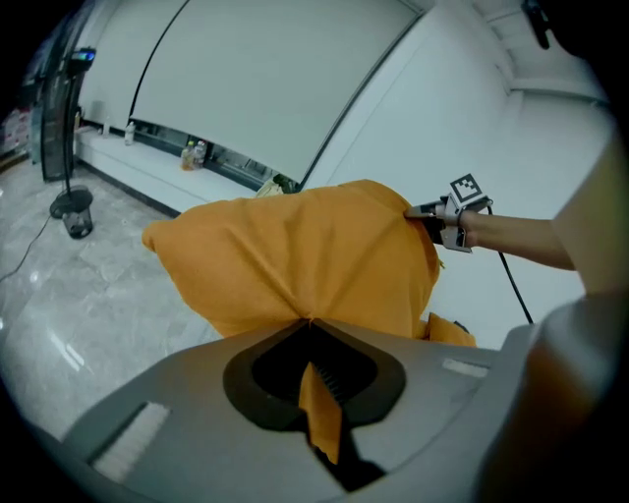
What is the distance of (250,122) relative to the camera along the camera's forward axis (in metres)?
0.752

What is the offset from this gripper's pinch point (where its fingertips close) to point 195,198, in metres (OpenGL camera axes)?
(-0.821, 0.410, -0.717)

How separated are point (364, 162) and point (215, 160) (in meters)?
1.258

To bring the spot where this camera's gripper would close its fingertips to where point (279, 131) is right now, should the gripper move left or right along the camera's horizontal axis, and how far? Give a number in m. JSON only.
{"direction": "left", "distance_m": 0.232}

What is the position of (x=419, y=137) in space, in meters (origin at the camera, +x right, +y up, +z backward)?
(0.646, 0.702, -0.664)

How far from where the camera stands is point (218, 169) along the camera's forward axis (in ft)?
3.343

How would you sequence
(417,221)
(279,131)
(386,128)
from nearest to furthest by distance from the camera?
(417,221), (386,128), (279,131)

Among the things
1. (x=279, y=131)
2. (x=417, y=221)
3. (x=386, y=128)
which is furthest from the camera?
(x=279, y=131)

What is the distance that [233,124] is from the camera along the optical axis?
2.444 feet

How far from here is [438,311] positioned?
0.807 m

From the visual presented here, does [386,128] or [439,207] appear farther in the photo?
[386,128]

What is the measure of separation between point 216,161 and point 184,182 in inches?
17.54

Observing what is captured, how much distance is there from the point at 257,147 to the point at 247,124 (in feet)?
0.589

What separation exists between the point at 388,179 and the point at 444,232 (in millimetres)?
739

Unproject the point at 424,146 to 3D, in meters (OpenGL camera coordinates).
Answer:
(0.697, 0.661, -0.696)

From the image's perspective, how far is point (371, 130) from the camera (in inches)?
26.58

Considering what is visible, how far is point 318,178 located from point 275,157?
36.9 cm

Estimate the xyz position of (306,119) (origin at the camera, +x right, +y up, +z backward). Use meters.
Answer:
(-0.050, 0.843, -0.765)

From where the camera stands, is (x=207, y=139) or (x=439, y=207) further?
(x=207, y=139)

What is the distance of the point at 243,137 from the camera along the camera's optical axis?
31.60 inches

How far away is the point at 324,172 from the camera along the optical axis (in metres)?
0.797

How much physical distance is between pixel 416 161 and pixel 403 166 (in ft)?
0.331

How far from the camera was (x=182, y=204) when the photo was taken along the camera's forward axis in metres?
0.840

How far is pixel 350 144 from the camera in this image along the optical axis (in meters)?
0.714

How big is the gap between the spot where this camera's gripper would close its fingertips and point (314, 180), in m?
0.849

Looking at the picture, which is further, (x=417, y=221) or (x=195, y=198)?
(x=195, y=198)
